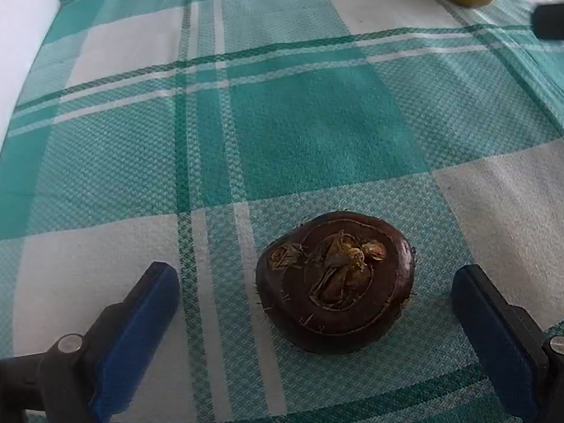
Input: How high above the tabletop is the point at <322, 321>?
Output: 1.8 cm
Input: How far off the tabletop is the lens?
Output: 11.4 cm
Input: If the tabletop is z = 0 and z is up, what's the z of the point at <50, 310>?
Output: 0.0 cm
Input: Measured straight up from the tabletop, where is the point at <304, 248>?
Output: 2.0 cm
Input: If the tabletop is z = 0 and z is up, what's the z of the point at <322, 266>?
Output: 2.2 cm
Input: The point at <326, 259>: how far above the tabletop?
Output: 2.2 cm
